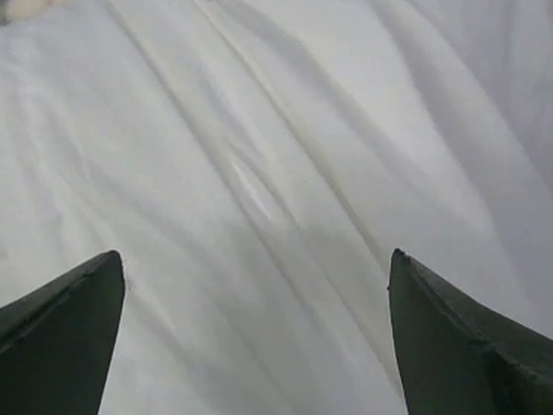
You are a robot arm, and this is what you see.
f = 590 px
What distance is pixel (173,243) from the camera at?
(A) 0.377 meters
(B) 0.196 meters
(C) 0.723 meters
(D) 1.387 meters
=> (B)
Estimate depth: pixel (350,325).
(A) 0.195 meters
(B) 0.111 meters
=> (A)
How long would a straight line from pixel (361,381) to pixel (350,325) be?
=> 0.019 meters.
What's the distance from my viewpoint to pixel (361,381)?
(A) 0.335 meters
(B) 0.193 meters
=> (B)
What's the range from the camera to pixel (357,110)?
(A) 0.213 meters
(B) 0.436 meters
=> (A)
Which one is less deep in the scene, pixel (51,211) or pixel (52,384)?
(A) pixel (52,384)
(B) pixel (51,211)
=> (A)
